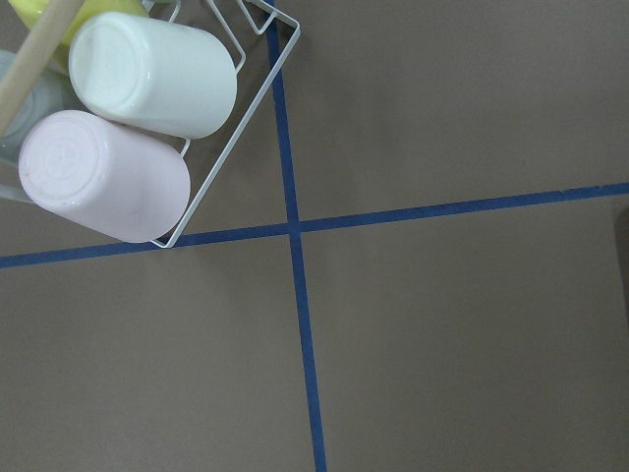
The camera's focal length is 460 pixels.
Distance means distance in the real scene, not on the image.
I want to know how far point 127,156 is from point 311,164. Tell me briefly.
The distance from point 127,156 to point 311,164 is 17.9cm.
Looking at this photo, what's the depth of point 423,184? Tell me briefly.
From the lens, point 423,184 is about 40.0cm away.
What is the depth value of point 205,434? Answer in a sentence.
From where the picture was taken, point 205,434 is about 40.2cm away.
If you measured straight from point 207,304 to point 423,184 with a ruler, what would you get? Tell me briefly.
distance from point 207,304 to point 423,184 is roughly 21.7cm
What distance is there between point 577,272 and point 255,227? Answer in a sentence.
The vector from point 577,272 to point 255,227 has a length of 28.2cm.
Which one is more distant from the lens: point 255,227 or point 127,156? Answer in a sentence.
Looking at point 255,227 and point 127,156, the one further back is point 255,227.
